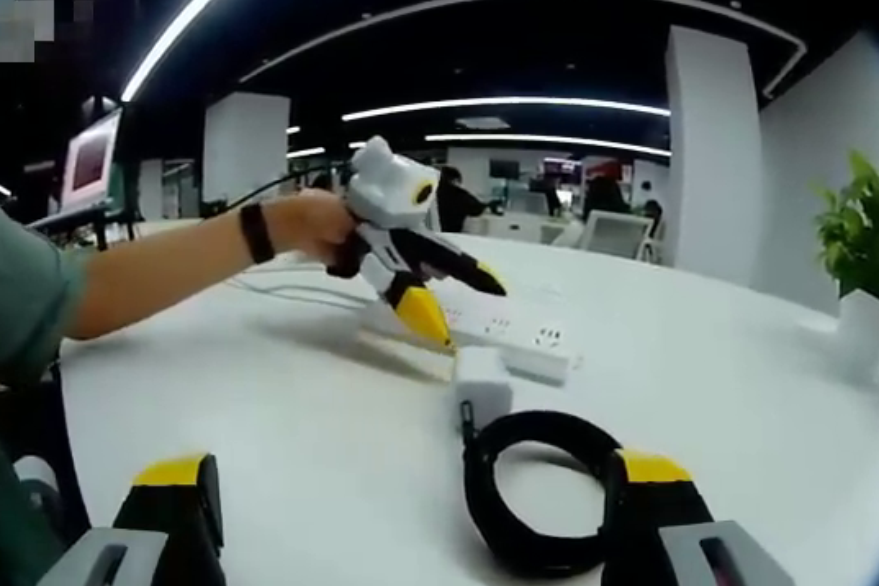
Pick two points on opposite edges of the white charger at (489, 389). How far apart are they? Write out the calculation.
Physical size ≈ 3.3 cm
Edges: (454, 389), (511, 389)
Size in the image = 511 - 454 = 57 px
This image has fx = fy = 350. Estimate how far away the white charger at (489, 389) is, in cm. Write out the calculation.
Distance from the camera = focal length * physical size / size in the image = 350 * 3.3 / 57 = 20.3 cm
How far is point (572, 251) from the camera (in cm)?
94.9
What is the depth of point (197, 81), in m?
3.160
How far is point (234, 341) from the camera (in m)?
0.333
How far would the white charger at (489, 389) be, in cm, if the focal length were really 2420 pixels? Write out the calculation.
Distance from the camera = focal length * physical size / size in the image = 2420 * 3.3 / 57 = 140.1 cm
